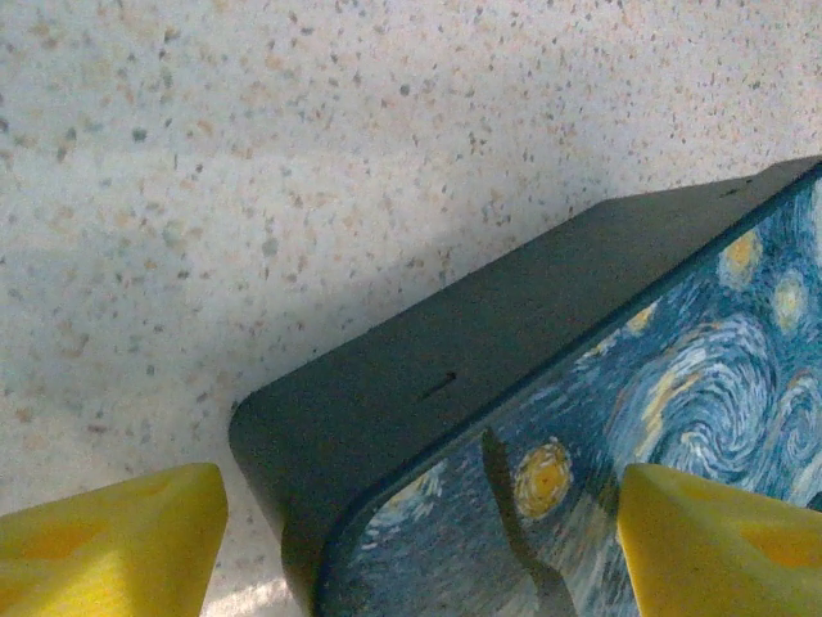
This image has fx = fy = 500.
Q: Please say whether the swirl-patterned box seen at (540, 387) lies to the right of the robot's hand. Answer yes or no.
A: yes
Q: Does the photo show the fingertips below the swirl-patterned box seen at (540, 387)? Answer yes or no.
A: yes
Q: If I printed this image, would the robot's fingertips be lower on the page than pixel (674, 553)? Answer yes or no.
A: no
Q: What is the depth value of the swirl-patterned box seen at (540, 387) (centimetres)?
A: 7.8 cm
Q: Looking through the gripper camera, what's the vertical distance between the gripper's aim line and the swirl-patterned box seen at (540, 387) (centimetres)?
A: up 2.6 cm
